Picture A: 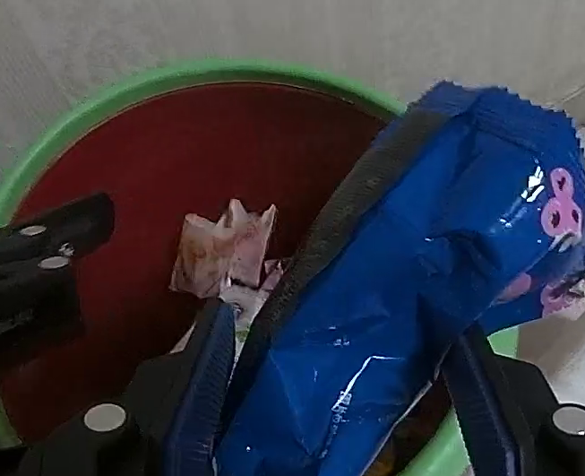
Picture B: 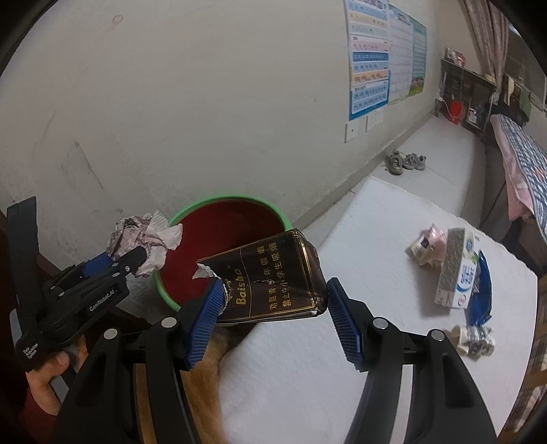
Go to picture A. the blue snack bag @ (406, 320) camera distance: 10.3 cm
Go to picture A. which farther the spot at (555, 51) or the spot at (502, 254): The spot at (555, 51)
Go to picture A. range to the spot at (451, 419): 16.7 cm
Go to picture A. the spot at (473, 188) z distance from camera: 10.0 cm
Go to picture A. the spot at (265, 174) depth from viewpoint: 34.0 cm
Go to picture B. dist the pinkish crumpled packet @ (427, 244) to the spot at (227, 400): 37.7 cm
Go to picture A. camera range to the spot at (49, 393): 26.7 cm
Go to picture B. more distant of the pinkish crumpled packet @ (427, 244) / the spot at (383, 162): The spot at (383, 162)
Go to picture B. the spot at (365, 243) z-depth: 31.8 cm
